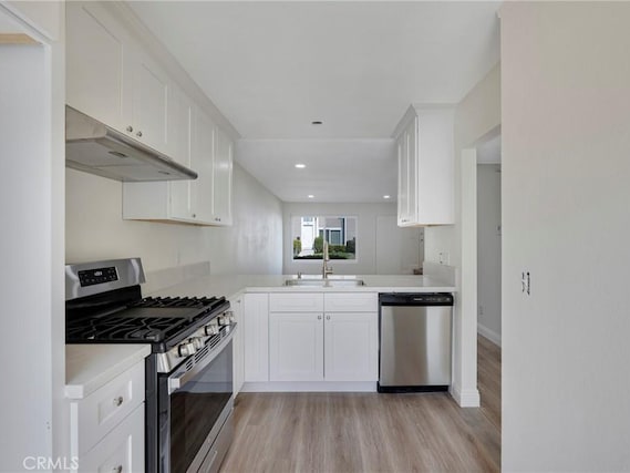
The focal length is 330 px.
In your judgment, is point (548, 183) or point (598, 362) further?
point (548, 183)

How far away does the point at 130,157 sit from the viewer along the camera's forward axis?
4.86ft

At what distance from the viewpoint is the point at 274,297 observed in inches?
109

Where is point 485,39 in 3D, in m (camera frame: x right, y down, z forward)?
(0.91, -1.05, 1.73)

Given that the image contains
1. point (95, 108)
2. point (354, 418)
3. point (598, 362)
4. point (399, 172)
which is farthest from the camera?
point (399, 172)

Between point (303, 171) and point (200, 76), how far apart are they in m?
2.96

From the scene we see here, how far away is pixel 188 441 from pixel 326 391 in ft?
5.19

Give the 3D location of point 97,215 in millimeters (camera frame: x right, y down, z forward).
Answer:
(-1134, -110, 1769)

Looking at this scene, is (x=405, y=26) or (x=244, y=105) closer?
(x=405, y=26)

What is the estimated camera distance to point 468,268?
2547 millimetres

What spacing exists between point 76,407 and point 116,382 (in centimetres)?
17

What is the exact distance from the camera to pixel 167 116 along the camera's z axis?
203 cm

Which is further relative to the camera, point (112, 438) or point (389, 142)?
point (389, 142)

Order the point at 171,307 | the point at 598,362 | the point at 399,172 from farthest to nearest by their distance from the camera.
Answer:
1. the point at 399,172
2. the point at 171,307
3. the point at 598,362

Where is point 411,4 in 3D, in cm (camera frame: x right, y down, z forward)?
(44, -105, 148)

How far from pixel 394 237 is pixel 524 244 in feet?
26.6

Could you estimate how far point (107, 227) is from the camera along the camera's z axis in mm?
1850

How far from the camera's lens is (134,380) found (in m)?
1.14

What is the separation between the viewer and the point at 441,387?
8.98 ft

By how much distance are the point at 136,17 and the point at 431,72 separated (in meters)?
1.67

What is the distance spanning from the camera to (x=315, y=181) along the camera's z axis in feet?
19.6

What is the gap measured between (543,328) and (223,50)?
2.04m

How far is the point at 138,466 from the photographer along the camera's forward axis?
1157 millimetres
